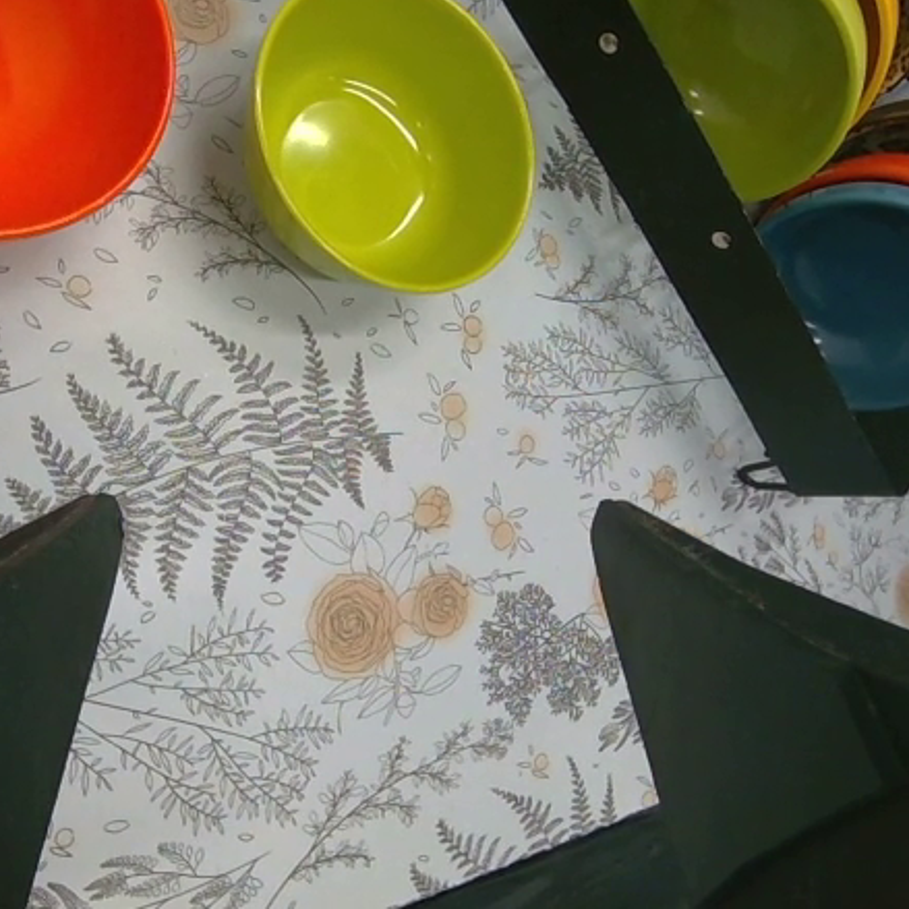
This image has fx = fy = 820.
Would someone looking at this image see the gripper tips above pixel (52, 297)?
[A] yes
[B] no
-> B
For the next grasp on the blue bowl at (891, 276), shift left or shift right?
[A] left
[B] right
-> B
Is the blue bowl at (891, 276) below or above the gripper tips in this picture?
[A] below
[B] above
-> B
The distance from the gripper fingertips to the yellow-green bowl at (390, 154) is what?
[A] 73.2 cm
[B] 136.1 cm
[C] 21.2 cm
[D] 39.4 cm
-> C
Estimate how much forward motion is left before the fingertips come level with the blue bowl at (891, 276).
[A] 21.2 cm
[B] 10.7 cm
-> A
